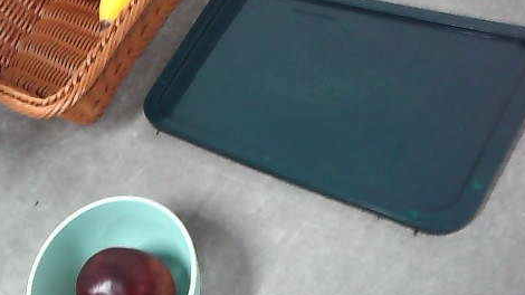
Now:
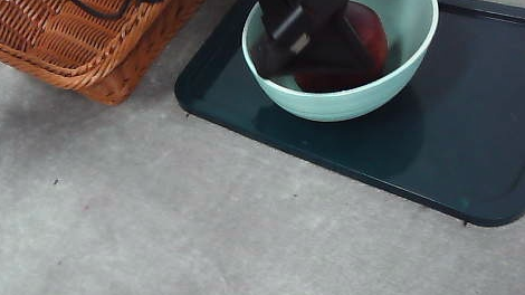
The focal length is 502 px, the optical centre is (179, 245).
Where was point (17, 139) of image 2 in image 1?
out of view
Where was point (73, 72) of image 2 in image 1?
[43, 101]
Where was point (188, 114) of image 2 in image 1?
[158, 132]
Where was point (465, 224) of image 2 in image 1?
[415, 233]
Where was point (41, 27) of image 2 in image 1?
[14, 47]
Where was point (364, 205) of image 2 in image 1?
[323, 217]
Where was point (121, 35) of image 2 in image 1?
[87, 62]
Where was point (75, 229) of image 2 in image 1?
hidden
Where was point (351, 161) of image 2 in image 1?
[310, 175]
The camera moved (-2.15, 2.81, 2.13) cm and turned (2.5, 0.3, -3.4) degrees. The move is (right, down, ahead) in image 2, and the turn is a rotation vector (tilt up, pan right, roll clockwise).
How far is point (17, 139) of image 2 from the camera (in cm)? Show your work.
In image 1: out of view, so can't triangulate
Depth by eye ≈ 45.6 cm
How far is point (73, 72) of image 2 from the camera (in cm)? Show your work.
In image 1: (43, 101)
Lens distortion: small
Without the rotation = (43, 101) rotated by (-2.5, -0.3, 3.4) degrees = (50, 116)
Parallax in y = 116 - 72 = 44 px
Pixels from centre = 116 - 245 = -129 px
Depth = (focal length · move down - pixels from centre · move ahead) / parallax = (502 · 2.81 - (-129) · 2.13) / 44 = (1410.62 - (-274.77)) / 44 = 1685.39 / 44 = 38.3 cm
